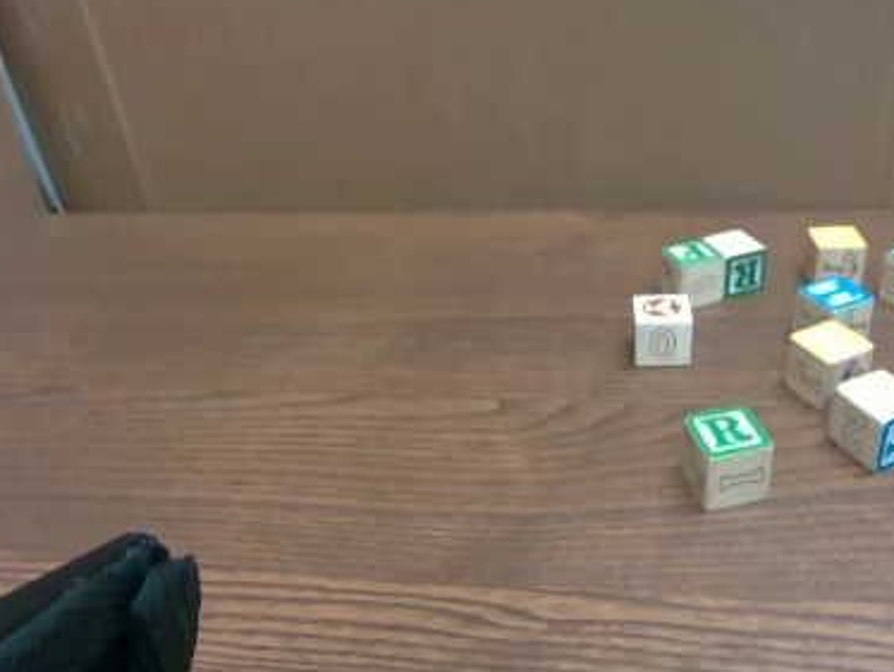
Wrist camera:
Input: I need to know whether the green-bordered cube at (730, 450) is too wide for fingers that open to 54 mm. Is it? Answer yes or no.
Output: no
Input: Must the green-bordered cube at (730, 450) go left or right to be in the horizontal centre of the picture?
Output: left
